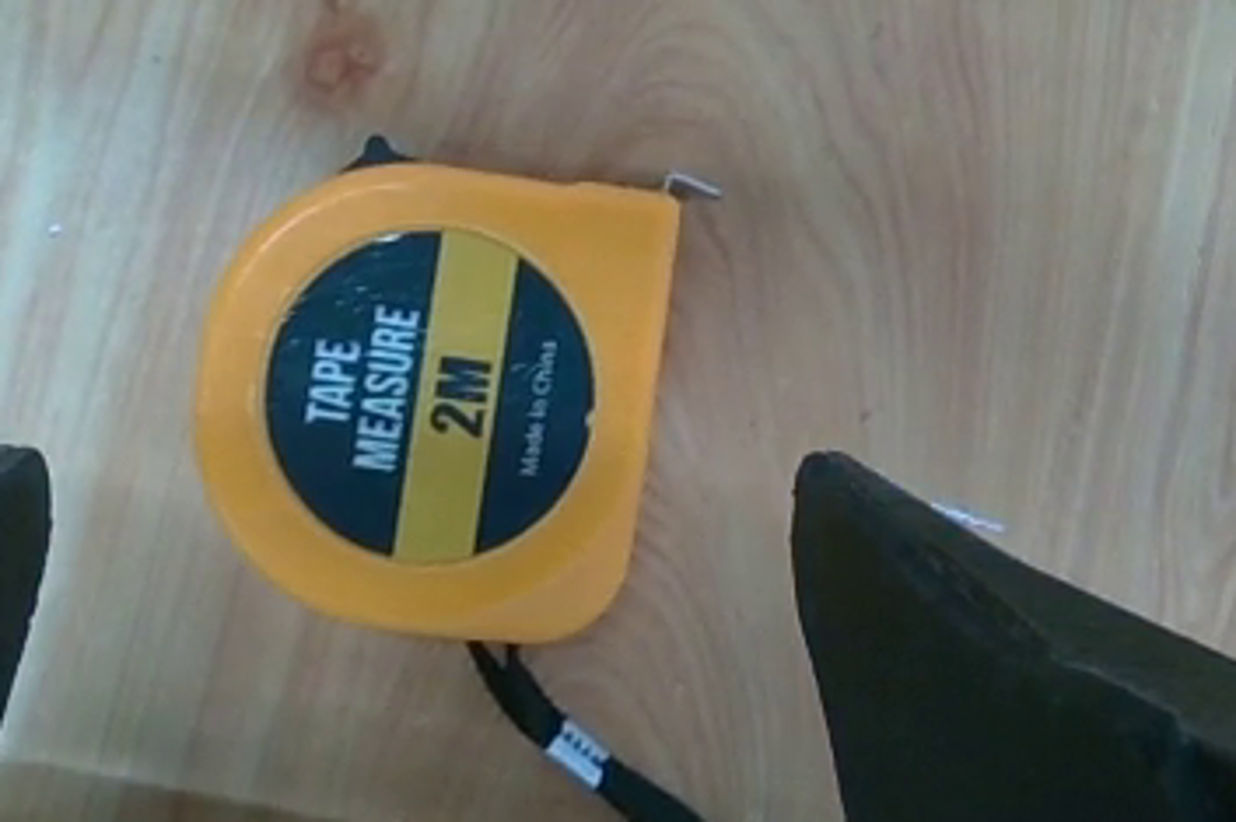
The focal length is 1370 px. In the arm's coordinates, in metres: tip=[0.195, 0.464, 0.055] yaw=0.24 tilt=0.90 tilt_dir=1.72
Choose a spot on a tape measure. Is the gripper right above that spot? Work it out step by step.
Tape measure: pixel (432, 393)
Spot straight below the gripper: (405, 470)
Offset right in the picture ≈ 0.003 m
Offset up in the picture ≈ 0.009 m
Picture right, in the arm's axes = (cos(yaw), sin(yaw)) = (cos(0.24), sin(0.24)) = (0.971, 0.238)
Picture up, in the arm's axes = (-sin(yaw), cos(yaw)) = (-0.238, 0.971)
Move = offset right × picture right + offset up × picture up = 0.003 × (0.971, 0.238) + 0.009 × (-0.238, 0.971) = (0.001, 0.009) m
New position = tip + move = (0.195, 0.464) + (0.001, 0.009) = (0.196, 0.473) m
Length of the move = √(0.001² + 0.009²) = 0.009 m
Lined up (within 0.02 m)? 0.009 < 0.02, so yes
